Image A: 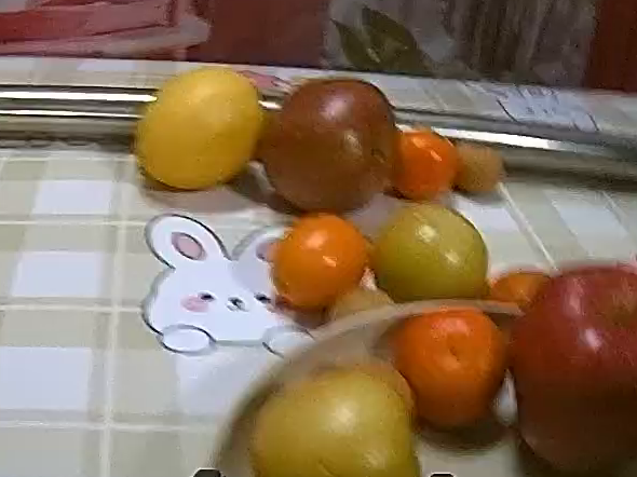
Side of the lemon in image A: left.
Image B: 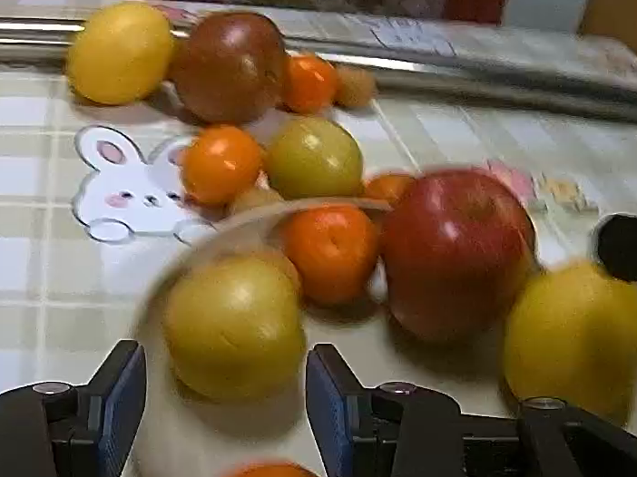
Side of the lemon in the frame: left.
